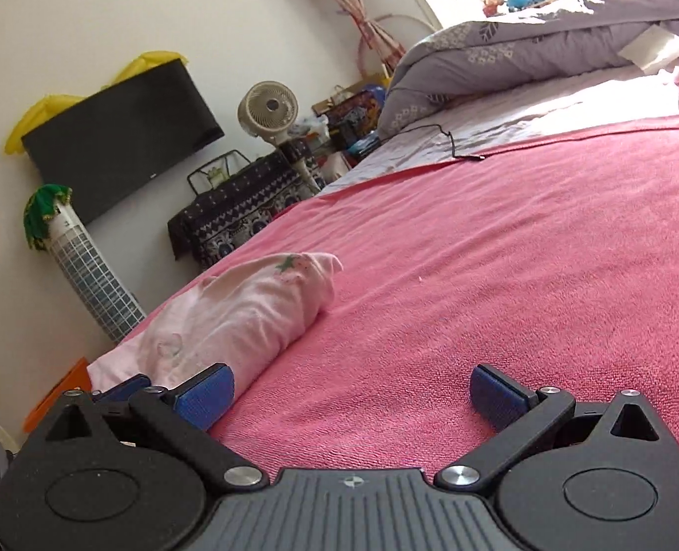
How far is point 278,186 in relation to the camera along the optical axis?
1.67 meters

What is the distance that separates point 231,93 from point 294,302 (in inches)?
77.87

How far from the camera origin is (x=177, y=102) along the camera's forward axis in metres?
1.52

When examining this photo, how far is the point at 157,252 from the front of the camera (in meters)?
1.53

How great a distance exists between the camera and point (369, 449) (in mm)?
141

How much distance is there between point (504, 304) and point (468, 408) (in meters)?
0.07

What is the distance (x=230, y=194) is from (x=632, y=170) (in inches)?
59.47

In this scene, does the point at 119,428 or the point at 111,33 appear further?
the point at 111,33

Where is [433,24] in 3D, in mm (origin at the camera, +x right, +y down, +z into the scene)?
(624, -1709, 2038)

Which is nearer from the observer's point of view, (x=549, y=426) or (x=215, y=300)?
(x=549, y=426)

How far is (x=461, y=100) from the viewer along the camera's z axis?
0.95 m

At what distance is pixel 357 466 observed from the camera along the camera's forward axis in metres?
0.14

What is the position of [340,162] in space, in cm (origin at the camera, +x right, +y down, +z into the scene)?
(0.5, -59.8, 189.7)

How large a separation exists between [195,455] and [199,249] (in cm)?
151.4

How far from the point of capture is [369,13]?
7.105ft

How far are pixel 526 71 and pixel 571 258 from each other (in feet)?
2.70

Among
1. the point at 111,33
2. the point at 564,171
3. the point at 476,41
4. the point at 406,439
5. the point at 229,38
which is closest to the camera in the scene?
the point at 406,439

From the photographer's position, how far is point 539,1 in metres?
1.89

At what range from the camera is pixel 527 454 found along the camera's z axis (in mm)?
62

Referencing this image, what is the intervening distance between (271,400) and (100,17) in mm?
2170

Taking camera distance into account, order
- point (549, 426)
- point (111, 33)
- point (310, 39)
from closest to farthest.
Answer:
point (549, 426) < point (111, 33) < point (310, 39)

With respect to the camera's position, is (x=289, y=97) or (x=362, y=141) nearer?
(x=289, y=97)

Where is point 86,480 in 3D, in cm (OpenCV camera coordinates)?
(-4.4, 3.5, 4.5)
